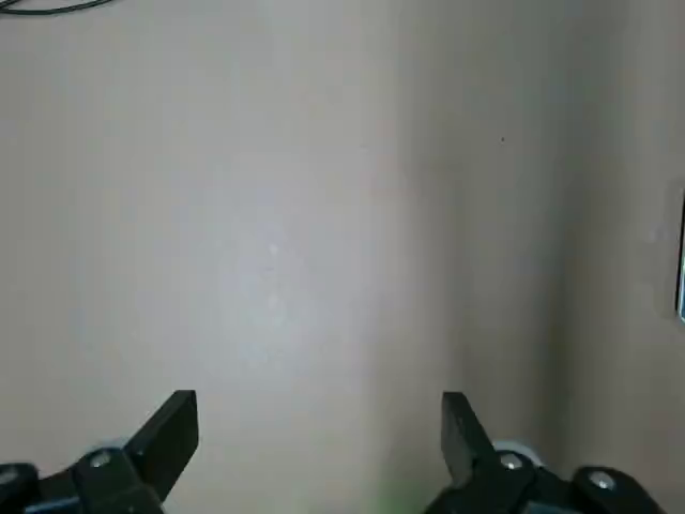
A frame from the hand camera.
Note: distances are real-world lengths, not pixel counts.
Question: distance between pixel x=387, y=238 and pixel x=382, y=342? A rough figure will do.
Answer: 16 centimetres

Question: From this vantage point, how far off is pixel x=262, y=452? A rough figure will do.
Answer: 67 centimetres

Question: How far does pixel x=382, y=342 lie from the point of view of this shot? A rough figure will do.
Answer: 62 centimetres

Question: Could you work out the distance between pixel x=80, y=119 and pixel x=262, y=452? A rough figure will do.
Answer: 56 centimetres

